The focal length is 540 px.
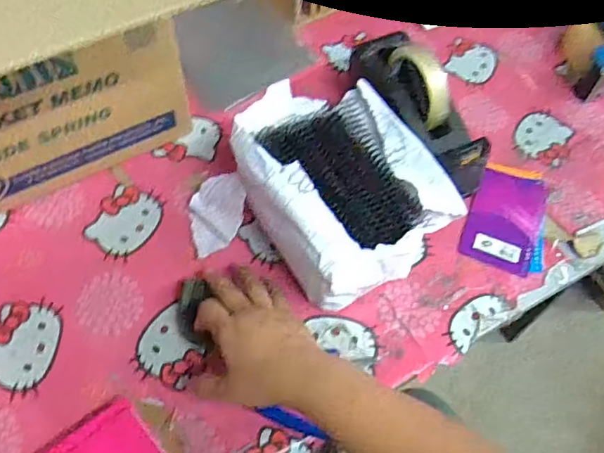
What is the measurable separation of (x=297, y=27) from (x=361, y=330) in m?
0.444

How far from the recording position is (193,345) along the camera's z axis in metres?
0.535

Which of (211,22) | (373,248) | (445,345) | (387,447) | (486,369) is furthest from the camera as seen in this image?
(486,369)

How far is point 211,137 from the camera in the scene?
665mm

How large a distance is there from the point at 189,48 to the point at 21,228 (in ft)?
0.934

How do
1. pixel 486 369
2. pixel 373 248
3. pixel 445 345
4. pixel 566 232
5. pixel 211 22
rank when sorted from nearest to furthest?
pixel 373 248 → pixel 445 345 → pixel 566 232 → pixel 211 22 → pixel 486 369

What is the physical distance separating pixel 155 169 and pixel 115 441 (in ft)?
1.000

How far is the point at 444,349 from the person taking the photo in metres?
0.540

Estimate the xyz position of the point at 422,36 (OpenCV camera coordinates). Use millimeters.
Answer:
(174, -274, 773)

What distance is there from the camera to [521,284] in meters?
0.577

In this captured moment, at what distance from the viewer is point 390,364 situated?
21.00 inches

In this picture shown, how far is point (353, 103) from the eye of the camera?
0.582 m

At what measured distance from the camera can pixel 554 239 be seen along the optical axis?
600mm

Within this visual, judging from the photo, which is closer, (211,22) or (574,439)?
(211,22)

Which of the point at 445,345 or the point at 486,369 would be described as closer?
the point at 445,345

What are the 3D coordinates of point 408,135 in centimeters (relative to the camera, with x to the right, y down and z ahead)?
(11.3, -9.7, 57.2)

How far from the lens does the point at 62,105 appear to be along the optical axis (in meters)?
0.537

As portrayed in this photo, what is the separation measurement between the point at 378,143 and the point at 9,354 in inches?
16.55

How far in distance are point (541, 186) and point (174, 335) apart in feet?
1.459

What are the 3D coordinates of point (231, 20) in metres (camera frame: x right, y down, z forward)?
(-0.088, -0.260, 0.688)

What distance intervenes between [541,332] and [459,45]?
795mm

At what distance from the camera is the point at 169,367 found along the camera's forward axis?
52.8cm

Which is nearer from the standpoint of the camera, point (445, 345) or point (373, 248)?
point (373, 248)
